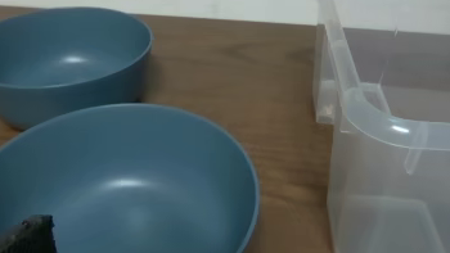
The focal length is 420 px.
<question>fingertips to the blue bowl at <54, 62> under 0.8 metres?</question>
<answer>Yes.</answer>
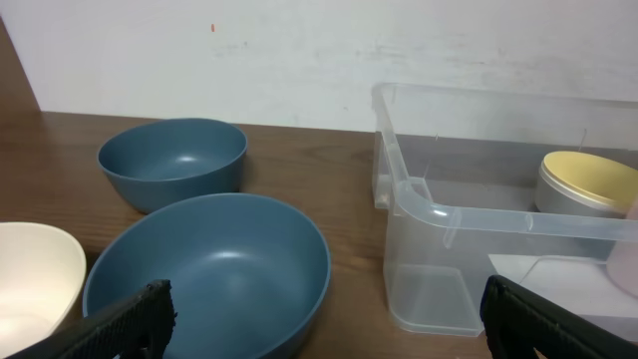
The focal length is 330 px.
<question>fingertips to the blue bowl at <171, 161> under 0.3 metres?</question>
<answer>No.</answer>
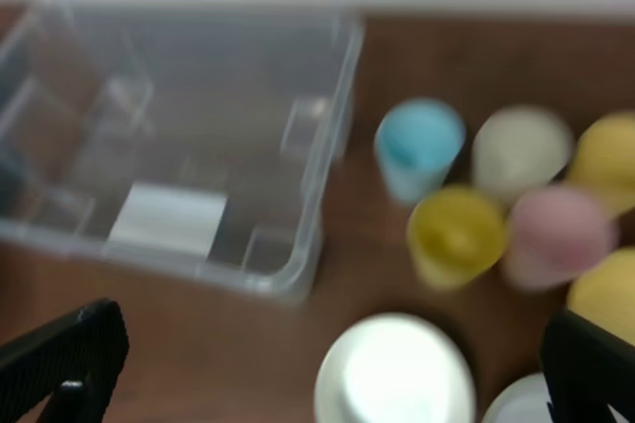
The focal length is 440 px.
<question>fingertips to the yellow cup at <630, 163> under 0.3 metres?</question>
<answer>No.</answer>
